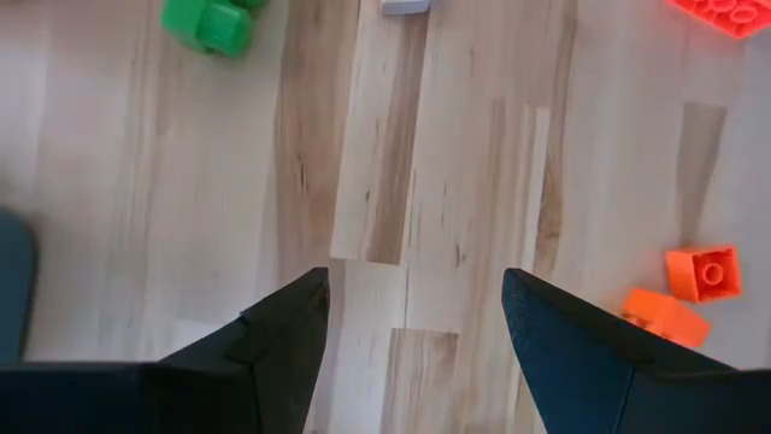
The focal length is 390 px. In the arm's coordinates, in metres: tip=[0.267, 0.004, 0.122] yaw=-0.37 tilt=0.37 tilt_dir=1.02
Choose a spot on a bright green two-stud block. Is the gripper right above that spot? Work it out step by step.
Bright green two-stud block: pixel (210, 23)
Going straight down, the gripper lands at: (389, 255)
Gap right in the image: about -0.101 m
Gap up in the image: about 0.130 m
Image right, in the arm's axes = (cos(yaw), sin(yaw)) = (cos(-0.37), sin(-0.37)) = (0.932, -0.362)
Image up, in the arm's axes = (-sin(yaw), cos(yaw)) = (0.362, 0.932)
Move = gap right * image right + gap up * image up = -0.101 * (0.932, -0.362) + 0.130 * (0.362, 0.932) = (-0.047, 0.158) m
Target = tip + move = (0.267, 0.004) + (-0.047, 0.158) = (0.220, 0.162) m
Distance to move = sqrt((-0.047)^2 + 0.158^2) = 0.165 m
Lined up (within 0.02 m)? 0.165 >= 0.02, so no
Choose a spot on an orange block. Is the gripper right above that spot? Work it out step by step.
Orange block: pixel (702, 269)
Going straight down, the gripper lands at: (389, 255)
Gap right in the image: about 0.198 m
Gap up in the image: about -0.010 m
Image right, in the arm's axes = (cos(yaw), sin(yaw)) = (cos(-0.37), sin(-0.37)) = (0.932, -0.362)
Image up, in the arm's axes = (-sin(yaw), cos(yaw)) = (0.362, 0.932)
Move = gap right * image right + gap up * image up = 0.198 * (0.932, -0.362) + (-0.010) * (0.362, 0.932) = (0.181, -0.081) m
Target = tip + move = (0.267, 0.004) + (0.181, -0.081) = (0.448, -0.077) m
Distance to move = sqrt(0.181^2 + (-0.081)^2) = 0.198 m
Lined up (within 0.02 m)? 0.198 >= 0.02, so no
